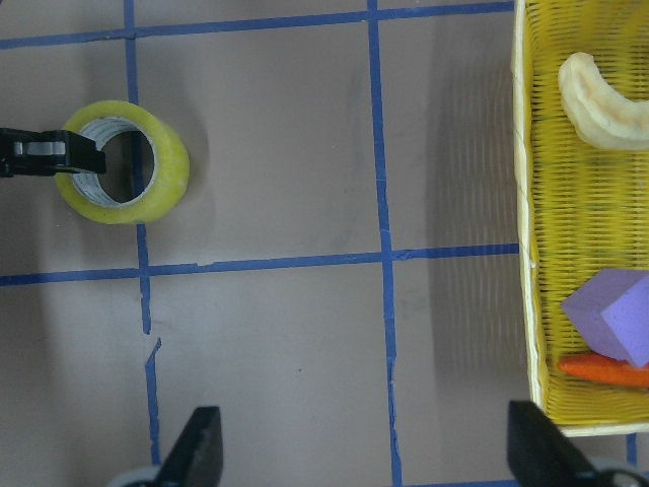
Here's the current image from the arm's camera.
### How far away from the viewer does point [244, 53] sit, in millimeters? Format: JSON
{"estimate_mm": 467}

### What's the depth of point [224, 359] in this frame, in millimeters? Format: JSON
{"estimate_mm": 478}

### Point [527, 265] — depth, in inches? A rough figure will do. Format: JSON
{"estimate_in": 16}

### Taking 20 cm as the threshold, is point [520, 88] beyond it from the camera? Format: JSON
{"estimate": true}

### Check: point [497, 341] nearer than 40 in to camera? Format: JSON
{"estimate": true}

